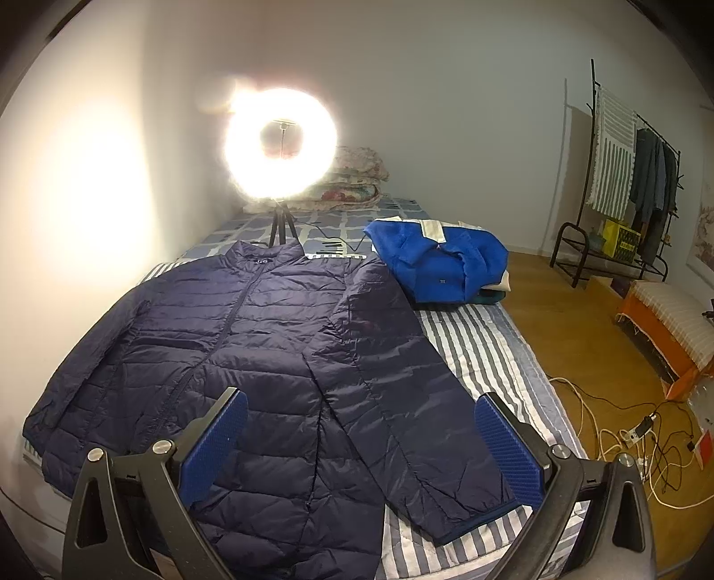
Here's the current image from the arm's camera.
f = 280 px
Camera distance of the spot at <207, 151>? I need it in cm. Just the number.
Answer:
99.9
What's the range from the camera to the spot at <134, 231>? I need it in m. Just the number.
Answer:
0.648
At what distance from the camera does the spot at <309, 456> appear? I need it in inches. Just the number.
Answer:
12.2
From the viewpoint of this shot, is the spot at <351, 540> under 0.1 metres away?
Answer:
no
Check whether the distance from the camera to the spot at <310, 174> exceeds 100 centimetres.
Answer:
no
